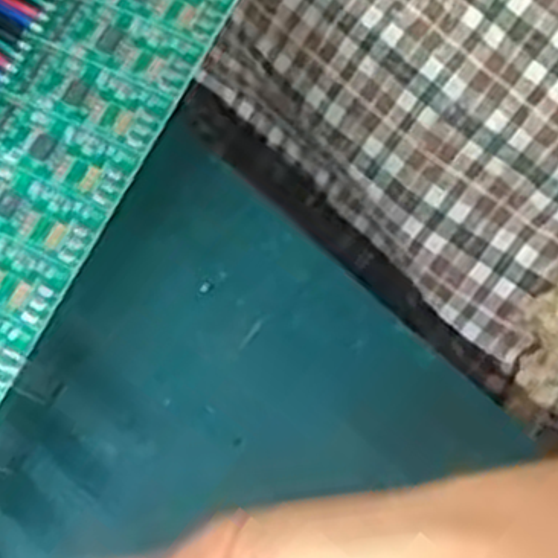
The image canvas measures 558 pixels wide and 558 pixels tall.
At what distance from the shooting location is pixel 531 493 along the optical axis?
148mm

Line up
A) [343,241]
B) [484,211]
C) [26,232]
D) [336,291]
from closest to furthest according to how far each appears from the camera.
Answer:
[26,232]
[336,291]
[484,211]
[343,241]

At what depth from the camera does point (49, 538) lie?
206 millimetres

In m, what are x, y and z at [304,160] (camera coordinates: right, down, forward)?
(0.007, -0.031, 0.307)

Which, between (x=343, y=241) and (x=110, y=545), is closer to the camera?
(x=110, y=545)

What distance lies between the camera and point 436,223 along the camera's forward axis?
0.863ft

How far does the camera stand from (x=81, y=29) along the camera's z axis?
21.2 centimetres

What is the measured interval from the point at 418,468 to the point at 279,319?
0.036 m

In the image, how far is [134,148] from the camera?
0.671ft

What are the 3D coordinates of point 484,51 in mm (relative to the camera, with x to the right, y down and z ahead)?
(43, -48, 247)

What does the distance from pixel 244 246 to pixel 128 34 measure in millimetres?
46

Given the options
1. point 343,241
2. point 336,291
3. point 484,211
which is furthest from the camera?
point 343,241

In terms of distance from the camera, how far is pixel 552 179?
0.825ft

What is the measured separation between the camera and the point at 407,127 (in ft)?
0.849

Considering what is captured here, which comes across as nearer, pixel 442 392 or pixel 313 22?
pixel 442 392

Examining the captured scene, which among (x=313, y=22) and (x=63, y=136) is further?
(x=313, y=22)

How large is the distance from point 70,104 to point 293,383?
0.064 meters

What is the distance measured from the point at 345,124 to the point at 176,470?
0.093 metres

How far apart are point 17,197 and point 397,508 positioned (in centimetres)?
8.9

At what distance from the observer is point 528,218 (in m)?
0.260

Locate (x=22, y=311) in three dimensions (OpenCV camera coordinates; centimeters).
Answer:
(-4.3, 0.6, 19.5)

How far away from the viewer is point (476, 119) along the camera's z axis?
252 millimetres

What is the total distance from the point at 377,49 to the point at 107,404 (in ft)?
0.328
